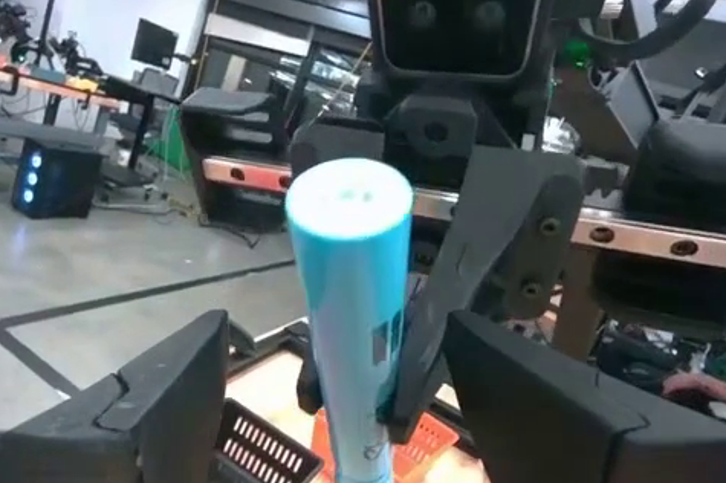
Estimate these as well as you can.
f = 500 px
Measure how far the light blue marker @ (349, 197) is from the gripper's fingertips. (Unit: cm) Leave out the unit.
4.1
